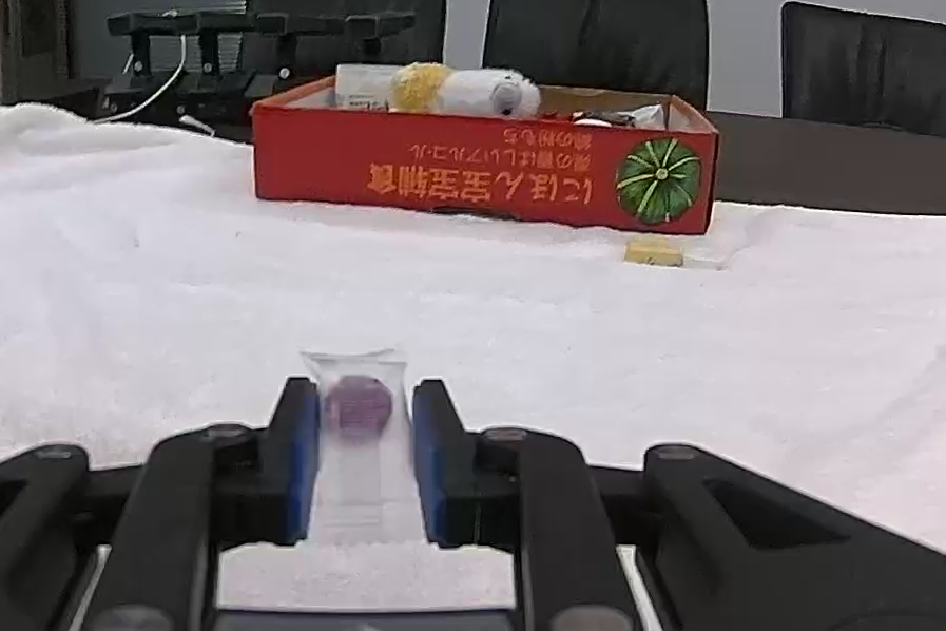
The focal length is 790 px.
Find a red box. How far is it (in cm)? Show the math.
Pixel: (522, 170)
Opposite edges: (253, 129), (715, 169)
Apparent size = √((715 − 253)² + (169 − 129)²) = 464 px
Real size ≈ 31.8 cm
Distance = focal length × real size ÷ apparent size = 790 × 31.8 ÷ 464 = 54.1 cm
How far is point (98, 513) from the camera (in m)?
0.084
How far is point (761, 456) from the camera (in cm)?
25.2
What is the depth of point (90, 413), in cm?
28.5
